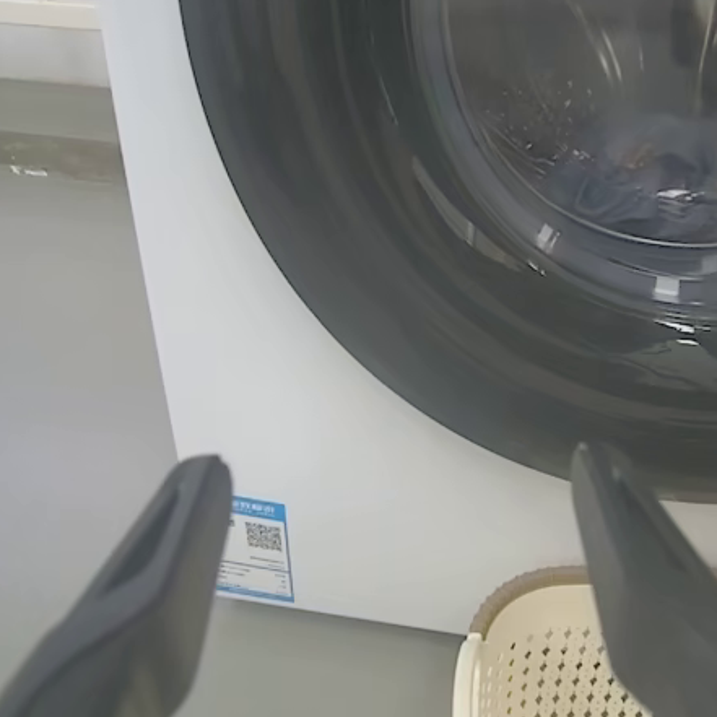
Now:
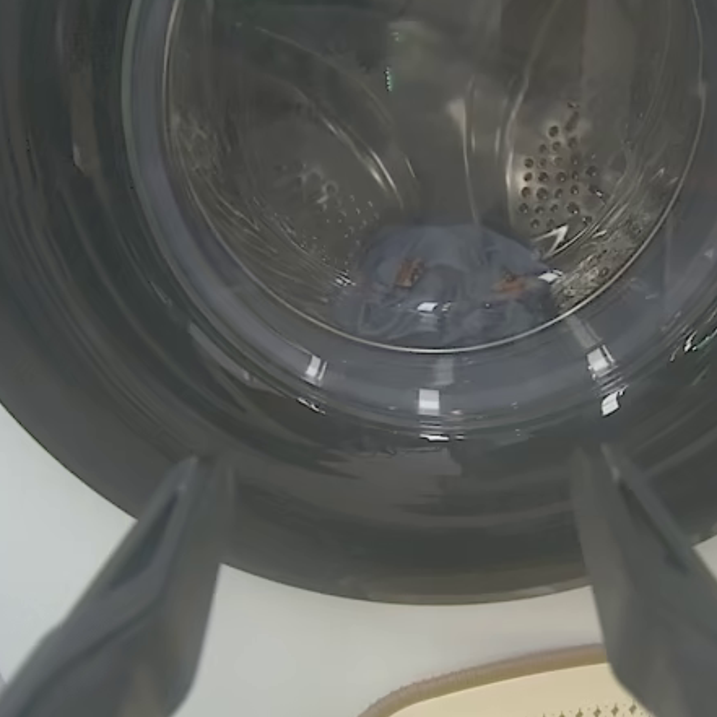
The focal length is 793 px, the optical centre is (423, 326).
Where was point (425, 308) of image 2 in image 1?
[663, 193]
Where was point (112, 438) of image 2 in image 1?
[329, 267]
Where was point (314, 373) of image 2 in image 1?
[545, 240]
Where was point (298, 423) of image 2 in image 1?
[506, 287]
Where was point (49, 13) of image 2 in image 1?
out of view
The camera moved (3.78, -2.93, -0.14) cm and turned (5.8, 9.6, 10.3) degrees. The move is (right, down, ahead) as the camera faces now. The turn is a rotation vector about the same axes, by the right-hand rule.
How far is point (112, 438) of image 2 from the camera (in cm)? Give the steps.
In image 1: (329, 267)
Lens distortion: small
With the camera's turn undone = (329, 267) rotated by (-5.8, -9.6, -10.3) degrees = (189, 377)
Parallax in x = 189 − 112 = 77 px
Pixels from centre = 189 − 423 = -234 px
Depth = (focal length × move right − pixels from centre × move ahead) / parallax = (793 × 3.78 − (-234) × (-0.14)) / 77 = (2997.54 − 32.76) / 77 = 2964.78 / 77 = 38.5 cm
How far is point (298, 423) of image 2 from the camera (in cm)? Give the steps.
In image 1: (506, 287)
Lens distortion: small
With the camera's turn undone = (506, 287) rotated by (-5.8, -9.6, -10.3) degrees = (372, 365)
Parallax in x = 372 − 298 = 74 px
Pixels from centre = 372 − 423 = -51 px
Depth = (focal length × move right − pixels from centre × move ahead) / parallax = (793 × 3.78 − (-51) × (-0.14)) / 74 = (2997.54 − 7.14) / 74 = 2990.4 / 74 = 40.4 cm
